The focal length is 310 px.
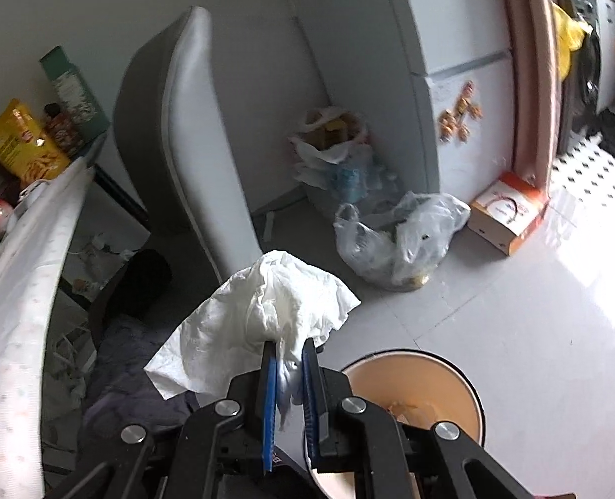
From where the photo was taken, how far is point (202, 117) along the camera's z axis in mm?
349

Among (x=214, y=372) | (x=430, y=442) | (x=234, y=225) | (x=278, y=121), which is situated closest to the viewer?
(x=430, y=442)

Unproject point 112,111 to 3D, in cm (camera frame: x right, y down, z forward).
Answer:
(-62.3, -46.6, 78.1)

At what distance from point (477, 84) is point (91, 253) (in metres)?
1.484

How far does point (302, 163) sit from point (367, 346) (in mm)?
608

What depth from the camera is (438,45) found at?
545 millimetres

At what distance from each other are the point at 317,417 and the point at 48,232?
0.448 metres

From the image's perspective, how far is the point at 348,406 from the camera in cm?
7.4

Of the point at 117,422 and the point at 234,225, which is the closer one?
the point at 117,422

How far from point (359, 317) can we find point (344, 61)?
786mm

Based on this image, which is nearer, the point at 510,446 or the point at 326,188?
the point at 510,446

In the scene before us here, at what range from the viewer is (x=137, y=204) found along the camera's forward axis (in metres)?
0.952

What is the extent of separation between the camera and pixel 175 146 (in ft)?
1.054

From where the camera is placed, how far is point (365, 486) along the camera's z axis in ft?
0.156

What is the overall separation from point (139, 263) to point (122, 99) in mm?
381

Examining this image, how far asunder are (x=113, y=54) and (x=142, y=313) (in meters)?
0.813

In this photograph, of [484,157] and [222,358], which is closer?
[222,358]

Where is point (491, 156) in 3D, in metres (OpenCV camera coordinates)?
(0.609, -0.312, 0.852)

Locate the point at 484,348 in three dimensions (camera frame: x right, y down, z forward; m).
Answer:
(0.486, 0.257, 0.705)

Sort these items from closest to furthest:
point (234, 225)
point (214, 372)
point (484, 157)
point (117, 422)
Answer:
point (214, 372) < point (117, 422) < point (234, 225) < point (484, 157)

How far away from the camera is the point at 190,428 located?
0.062 metres

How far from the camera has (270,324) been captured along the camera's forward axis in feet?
0.378

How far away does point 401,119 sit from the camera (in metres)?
0.776
